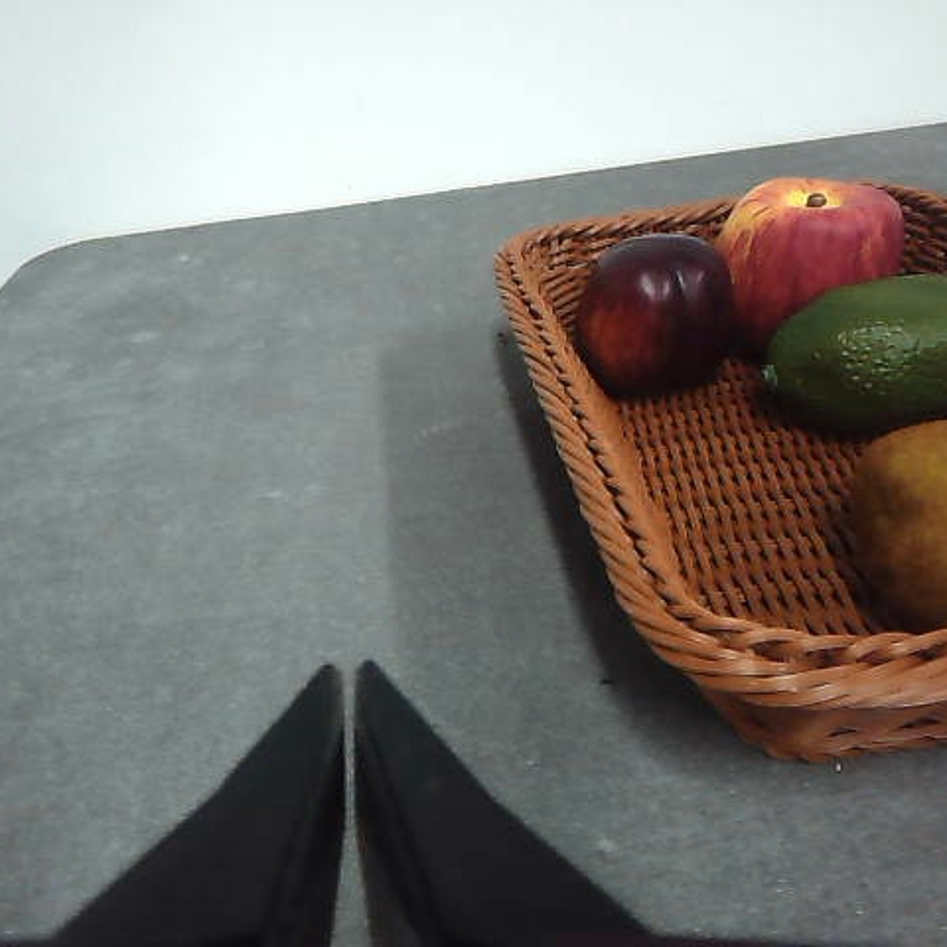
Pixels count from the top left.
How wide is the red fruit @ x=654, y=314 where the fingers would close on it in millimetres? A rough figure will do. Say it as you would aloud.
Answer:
Fifty-eight millimetres.
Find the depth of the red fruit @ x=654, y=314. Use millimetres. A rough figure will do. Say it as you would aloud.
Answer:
Three hundred forty-eight millimetres.
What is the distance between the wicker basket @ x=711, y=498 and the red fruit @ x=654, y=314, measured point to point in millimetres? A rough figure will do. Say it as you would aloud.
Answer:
Seventy-eight millimetres.
